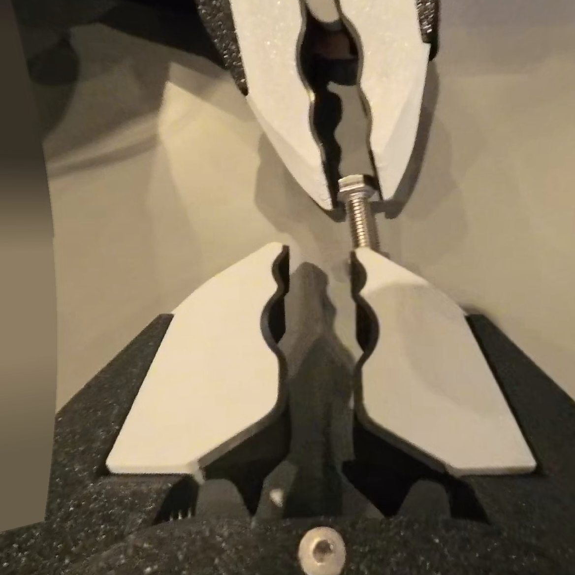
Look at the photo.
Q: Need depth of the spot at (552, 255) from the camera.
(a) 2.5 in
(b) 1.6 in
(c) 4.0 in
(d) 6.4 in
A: d
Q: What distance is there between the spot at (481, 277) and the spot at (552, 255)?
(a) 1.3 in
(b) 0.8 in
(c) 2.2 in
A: a
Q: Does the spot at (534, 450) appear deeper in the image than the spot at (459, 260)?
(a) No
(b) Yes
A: a
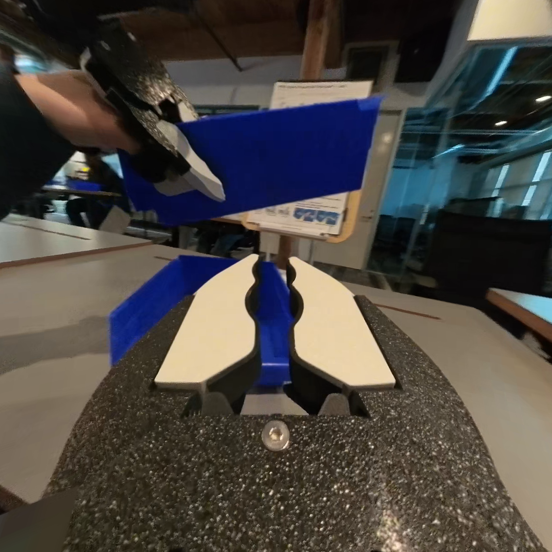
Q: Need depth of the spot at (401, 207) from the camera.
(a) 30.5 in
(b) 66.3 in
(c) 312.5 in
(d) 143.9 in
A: d
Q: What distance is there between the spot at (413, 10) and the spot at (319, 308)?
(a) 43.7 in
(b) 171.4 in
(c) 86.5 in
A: b
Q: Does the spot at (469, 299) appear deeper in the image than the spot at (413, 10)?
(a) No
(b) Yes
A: a
